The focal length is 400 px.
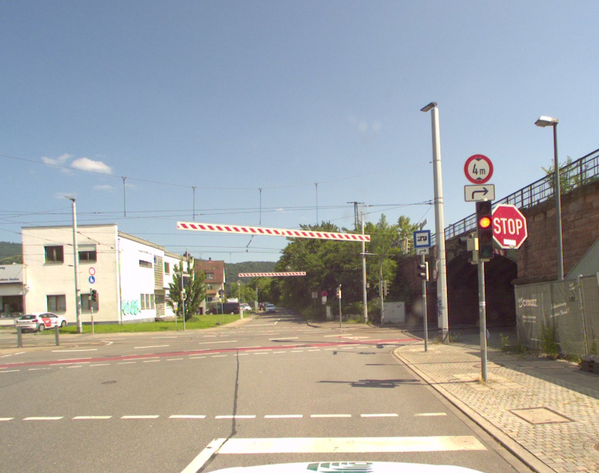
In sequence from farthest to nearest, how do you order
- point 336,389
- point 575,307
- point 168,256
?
point 168,256
point 575,307
point 336,389

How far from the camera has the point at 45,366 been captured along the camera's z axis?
12.1 metres

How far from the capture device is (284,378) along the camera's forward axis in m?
8.72

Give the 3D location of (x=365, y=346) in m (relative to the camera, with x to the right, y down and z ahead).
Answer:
(2.71, 4.41, 15.82)

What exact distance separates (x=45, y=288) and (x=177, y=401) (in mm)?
36333

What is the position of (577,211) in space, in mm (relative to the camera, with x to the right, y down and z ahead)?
(10522, -950, 14775)

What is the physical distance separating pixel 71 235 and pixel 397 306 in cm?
2888

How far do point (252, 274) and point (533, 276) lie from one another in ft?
69.2

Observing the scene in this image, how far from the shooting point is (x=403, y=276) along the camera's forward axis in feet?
126

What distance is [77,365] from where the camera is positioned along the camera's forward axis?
12170mm

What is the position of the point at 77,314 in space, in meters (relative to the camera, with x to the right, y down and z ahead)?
(-19.21, 6.90, 36.40)

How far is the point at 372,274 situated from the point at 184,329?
16.6m

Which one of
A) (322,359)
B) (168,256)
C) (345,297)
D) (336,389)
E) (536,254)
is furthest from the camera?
(168,256)

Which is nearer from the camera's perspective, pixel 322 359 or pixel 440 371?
pixel 440 371

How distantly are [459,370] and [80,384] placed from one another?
8.53m

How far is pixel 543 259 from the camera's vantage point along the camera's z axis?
16.8 meters

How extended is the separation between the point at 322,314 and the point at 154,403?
114ft

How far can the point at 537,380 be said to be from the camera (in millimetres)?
6966

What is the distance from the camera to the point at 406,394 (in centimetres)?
679

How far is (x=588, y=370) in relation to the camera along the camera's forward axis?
24.4 ft

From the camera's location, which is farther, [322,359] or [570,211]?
[570,211]

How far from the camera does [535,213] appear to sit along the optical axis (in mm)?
17340

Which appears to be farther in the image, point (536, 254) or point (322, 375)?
point (536, 254)
